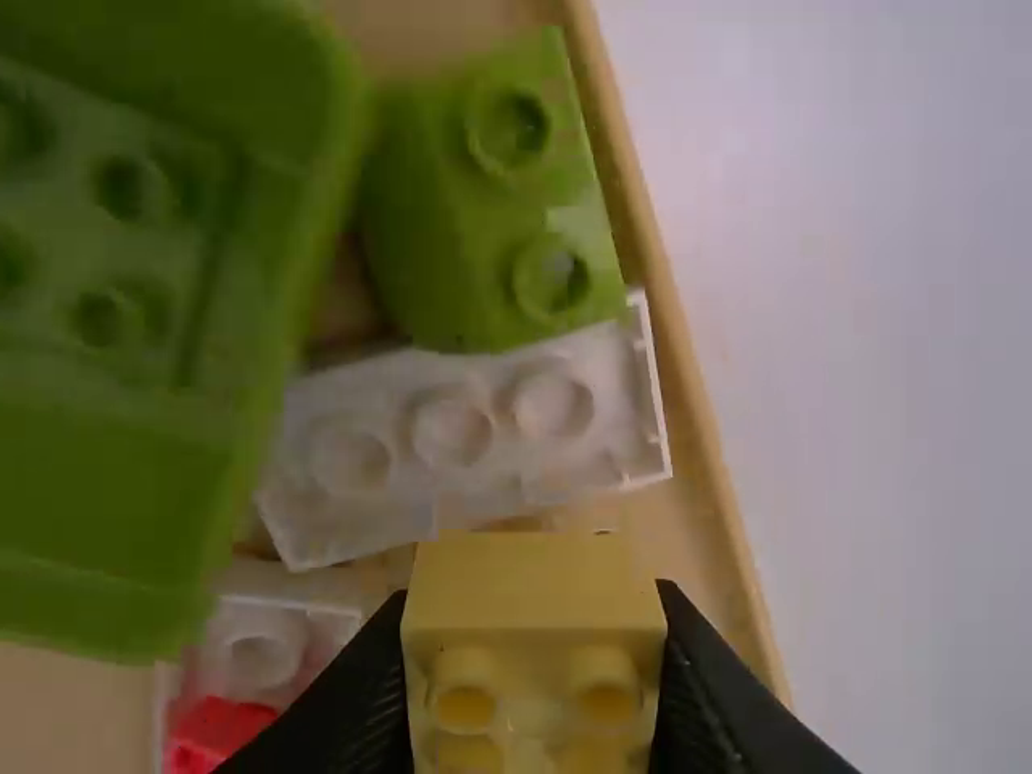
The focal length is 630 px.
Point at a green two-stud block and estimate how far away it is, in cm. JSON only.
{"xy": [508, 194], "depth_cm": 7.1}
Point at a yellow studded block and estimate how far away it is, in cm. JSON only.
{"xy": [532, 599], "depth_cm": 7.9}
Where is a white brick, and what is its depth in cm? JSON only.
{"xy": [460, 423], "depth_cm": 9.8}
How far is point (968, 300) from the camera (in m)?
0.117
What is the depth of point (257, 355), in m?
0.069
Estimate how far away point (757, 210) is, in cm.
10.6
